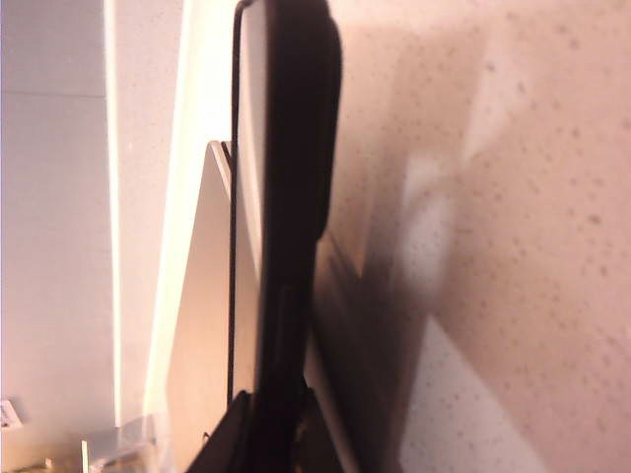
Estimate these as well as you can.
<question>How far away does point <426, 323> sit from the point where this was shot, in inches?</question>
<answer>Maybe 4.0in.</answer>
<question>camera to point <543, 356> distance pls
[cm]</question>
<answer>Maybe 7.8cm.</answer>
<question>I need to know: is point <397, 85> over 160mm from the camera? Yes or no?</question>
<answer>no</answer>
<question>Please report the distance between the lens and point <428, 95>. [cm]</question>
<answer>Maybe 9.5cm.</answer>
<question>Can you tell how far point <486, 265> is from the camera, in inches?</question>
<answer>Somewhere near 3.4in.</answer>
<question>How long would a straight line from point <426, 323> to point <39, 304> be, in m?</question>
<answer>They're about 0.601m apart.</answer>
